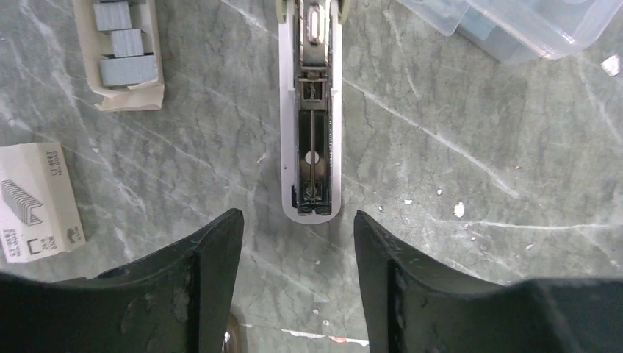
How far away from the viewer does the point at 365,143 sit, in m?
0.165 m

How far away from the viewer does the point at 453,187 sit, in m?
0.170 m

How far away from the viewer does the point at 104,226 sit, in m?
0.168 m

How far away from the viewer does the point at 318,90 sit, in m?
0.135 m

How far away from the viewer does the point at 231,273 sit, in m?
0.126 m

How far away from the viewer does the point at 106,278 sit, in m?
0.072 m

